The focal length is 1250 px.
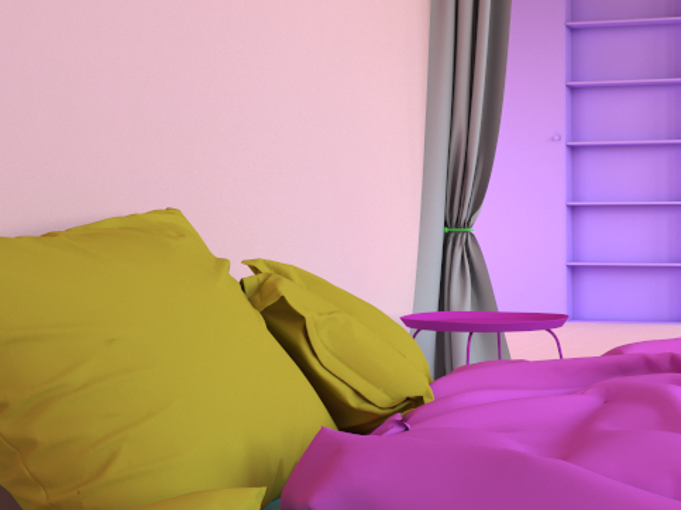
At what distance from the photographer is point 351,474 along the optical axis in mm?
2100

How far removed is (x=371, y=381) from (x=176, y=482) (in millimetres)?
779

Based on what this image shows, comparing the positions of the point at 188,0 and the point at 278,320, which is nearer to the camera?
the point at 278,320

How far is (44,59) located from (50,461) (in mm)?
1054

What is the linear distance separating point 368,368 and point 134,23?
106 centimetres

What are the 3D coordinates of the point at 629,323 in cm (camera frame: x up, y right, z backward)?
(-53, 221, -946)

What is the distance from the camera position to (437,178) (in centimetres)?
513

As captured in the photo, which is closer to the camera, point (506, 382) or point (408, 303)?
point (506, 382)

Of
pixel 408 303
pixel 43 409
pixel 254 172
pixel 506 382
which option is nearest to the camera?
pixel 43 409

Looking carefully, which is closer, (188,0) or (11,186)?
(11,186)

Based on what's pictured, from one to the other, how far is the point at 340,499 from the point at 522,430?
554 mm

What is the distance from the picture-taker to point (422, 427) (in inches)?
98.9

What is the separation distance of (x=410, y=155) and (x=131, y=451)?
9.86ft

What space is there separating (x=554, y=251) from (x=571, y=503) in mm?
7790

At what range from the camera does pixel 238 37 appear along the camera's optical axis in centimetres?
366

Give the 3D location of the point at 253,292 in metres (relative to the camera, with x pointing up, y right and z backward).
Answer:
(-0.08, -0.19, -2.84)

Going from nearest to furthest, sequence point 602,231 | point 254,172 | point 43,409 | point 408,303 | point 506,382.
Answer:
1. point 43,409
2. point 506,382
3. point 254,172
4. point 408,303
5. point 602,231

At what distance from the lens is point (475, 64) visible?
5.14 meters

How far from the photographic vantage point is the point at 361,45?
4514 millimetres

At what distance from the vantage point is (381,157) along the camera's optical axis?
471 cm

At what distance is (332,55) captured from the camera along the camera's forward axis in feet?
14.0

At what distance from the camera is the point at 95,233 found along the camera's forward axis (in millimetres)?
2599

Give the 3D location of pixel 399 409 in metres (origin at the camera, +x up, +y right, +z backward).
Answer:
(-0.35, 0.13, -2.82)
